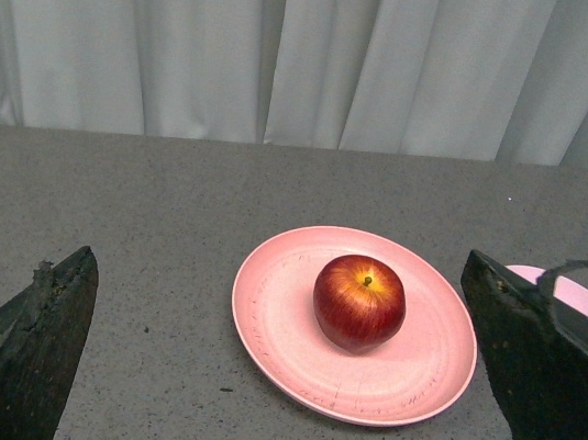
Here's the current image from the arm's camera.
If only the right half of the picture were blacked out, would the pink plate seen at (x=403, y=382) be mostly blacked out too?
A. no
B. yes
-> B.
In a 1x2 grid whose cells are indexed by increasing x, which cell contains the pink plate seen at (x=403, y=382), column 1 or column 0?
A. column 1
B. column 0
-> A.
